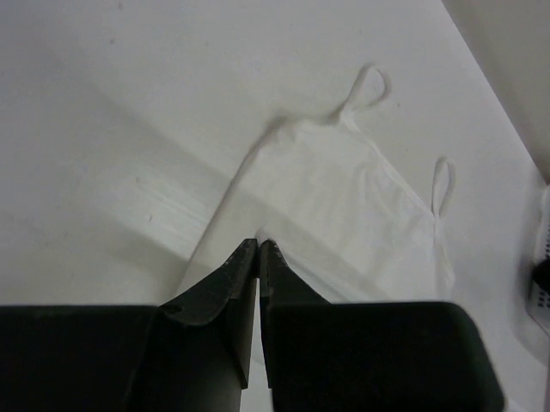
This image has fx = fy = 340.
farther from viewpoint the surface at (x=330, y=57) vs the surface at (x=122, y=31) - the surface at (x=330, y=57)
farther from viewpoint the surface at (x=344, y=135) vs the surface at (x=525, y=309) - the surface at (x=525, y=309)
farther from viewpoint the surface at (x=91, y=62) vs the surface at (x=259, y=195) - the surface at (x=259, y=195)
the surface at (x=436, y=219) camera distance - 42 centimetres
